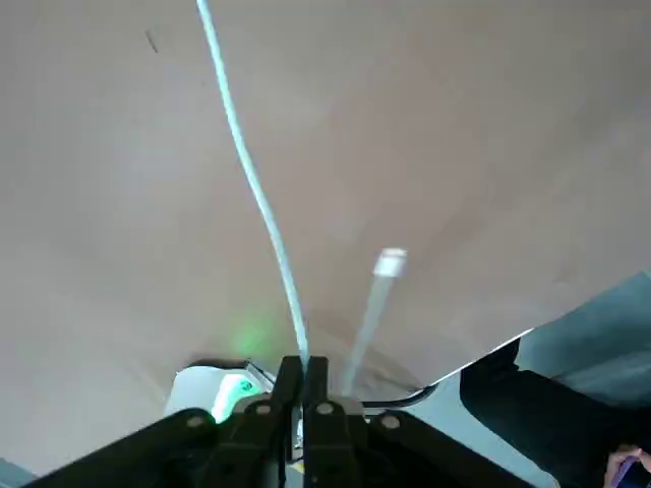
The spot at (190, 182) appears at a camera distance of 445 millimetres.
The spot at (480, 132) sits 365 millimetres from the camera.
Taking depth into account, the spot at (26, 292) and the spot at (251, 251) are 383 millimetres apart.
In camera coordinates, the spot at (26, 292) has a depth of 590 millimetres.
